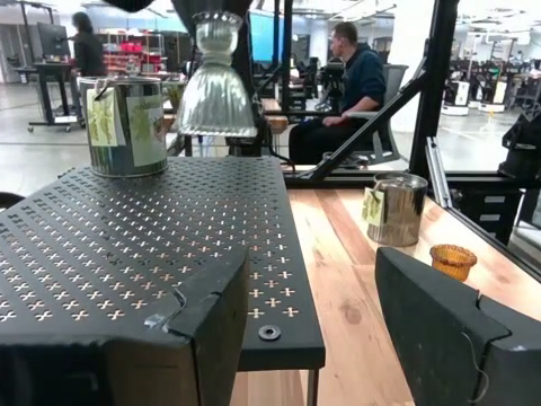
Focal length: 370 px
Query: From the camera, how far is the silver holder seen at (126, 122)? Report lengths in cm. Reply in plain English.
Result: Around 35.3 cm.
Query: Could you estimate how far the surface at (482, 98) is from the camera? Report lengths in cm. Reply in plain English.
Result: I'd say 381.1 cm.
Query: camera to the surface at (475, 272) distance pls
Report lengths in cm. Reply in plain English.
Result: It's 45.8 cm away.
Query: Compute the norm of the vector from the surface at (482, 98) to the silver holder seen at (126, 122). Report lengths in cm. Reply in plain English.
Result: 433.7 cm
